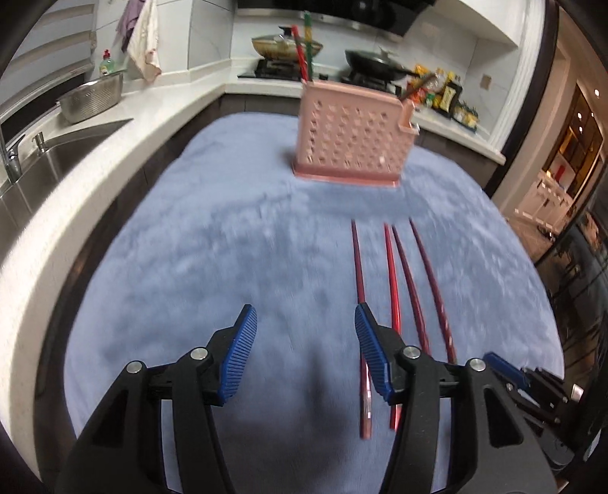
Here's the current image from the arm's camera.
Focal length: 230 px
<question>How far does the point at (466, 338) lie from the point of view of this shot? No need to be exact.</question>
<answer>approximately 198 millimetres</answer>
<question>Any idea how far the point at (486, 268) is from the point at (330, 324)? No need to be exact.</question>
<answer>approximately 263 millimetres</answer>
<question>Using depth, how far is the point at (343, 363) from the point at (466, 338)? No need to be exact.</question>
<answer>approximately 148 millimetres</answer>
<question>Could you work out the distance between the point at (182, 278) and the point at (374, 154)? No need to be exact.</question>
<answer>approximately 305 millimetres</answer>
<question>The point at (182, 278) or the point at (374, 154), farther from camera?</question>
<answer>the point at (374, 154)</answer>
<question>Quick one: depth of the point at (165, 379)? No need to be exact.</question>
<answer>approximately 63 millimetres</answer>
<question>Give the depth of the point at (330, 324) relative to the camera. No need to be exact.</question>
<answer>approximately 197 millimetres</answer>
